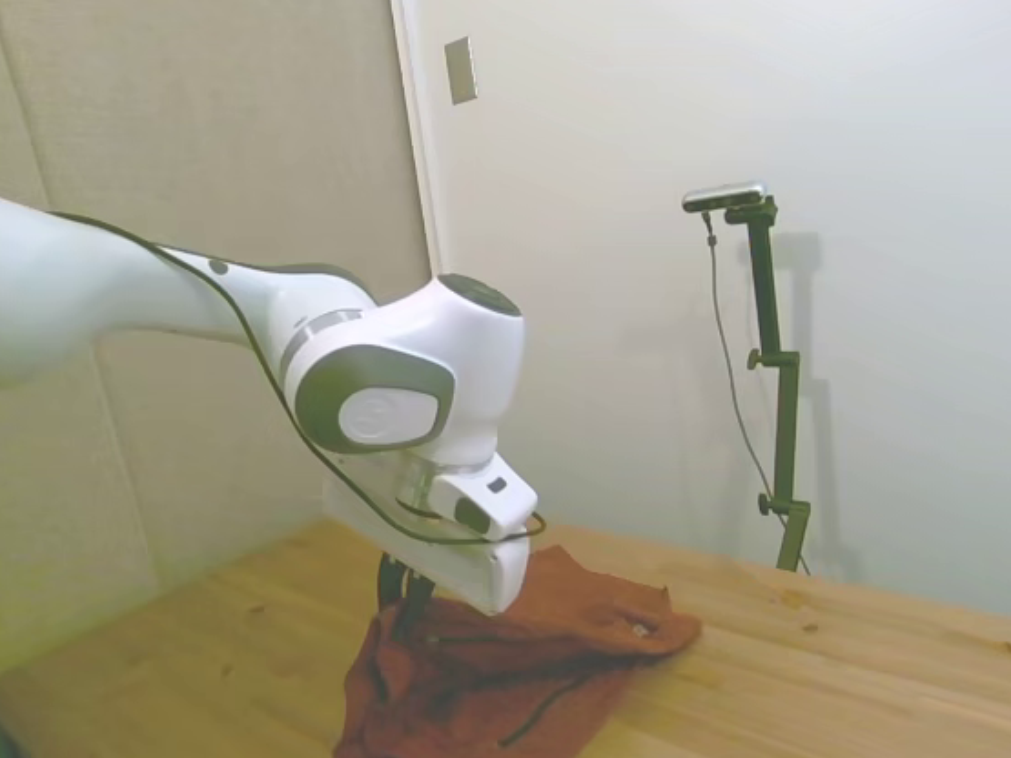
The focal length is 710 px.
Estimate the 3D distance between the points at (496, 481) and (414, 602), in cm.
15.1
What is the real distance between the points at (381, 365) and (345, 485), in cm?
20.0
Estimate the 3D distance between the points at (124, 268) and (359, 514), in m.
0.28
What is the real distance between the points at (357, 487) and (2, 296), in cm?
33.0
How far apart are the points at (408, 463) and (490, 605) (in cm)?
13.9
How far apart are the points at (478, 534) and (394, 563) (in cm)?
11.6
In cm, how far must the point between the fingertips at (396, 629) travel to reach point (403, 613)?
3.7
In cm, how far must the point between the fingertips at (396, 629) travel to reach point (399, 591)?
5.0
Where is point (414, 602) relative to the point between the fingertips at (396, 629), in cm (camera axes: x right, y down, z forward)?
2.2, -3.6, -3.8
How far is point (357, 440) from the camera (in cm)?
49.0
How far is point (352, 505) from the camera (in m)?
0.64
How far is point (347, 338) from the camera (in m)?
0.48
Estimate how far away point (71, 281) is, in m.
0.39
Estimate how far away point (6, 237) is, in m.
0.36
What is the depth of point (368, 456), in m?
0.62
